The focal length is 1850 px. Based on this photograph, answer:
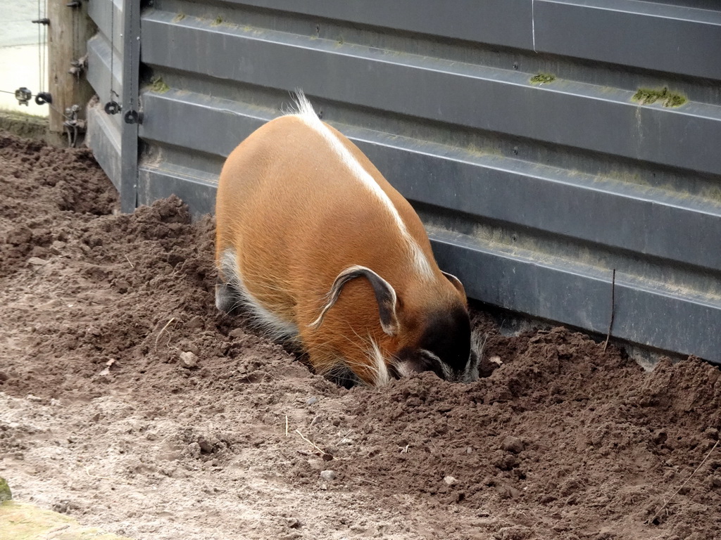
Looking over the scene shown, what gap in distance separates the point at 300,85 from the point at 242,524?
4.98 metres

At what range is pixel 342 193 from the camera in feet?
27.9

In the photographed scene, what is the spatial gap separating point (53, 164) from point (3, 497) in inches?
338

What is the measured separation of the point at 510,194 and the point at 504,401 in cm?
143

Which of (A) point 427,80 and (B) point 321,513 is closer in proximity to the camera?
(B) point 321,513

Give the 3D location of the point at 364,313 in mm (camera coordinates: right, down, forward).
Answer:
(17, 194, 8117)

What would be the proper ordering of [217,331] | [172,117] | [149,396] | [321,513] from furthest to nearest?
[172,117]
[217,331]
[149,396]
[321,513]

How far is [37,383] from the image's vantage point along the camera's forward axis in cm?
719

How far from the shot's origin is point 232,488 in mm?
5777

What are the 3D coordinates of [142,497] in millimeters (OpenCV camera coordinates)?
(-639, 668, 5410)

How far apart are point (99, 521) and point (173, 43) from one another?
20.5 feet

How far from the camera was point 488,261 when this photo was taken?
872 centimetres

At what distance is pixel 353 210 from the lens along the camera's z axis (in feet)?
27.5

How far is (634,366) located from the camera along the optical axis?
25.8 feet

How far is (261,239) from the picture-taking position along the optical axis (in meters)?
8.98

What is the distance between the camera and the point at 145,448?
244 inches

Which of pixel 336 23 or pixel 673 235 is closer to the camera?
pixel 673 235

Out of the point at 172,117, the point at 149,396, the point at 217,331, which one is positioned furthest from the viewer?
the point at 172,117

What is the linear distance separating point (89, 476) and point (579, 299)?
3130 millimetres

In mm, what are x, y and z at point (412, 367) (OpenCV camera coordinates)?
(224, 417, 7883)

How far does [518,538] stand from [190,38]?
5.81 metres

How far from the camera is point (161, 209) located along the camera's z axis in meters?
11.0

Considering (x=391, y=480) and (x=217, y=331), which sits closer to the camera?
(x=391, y=480)
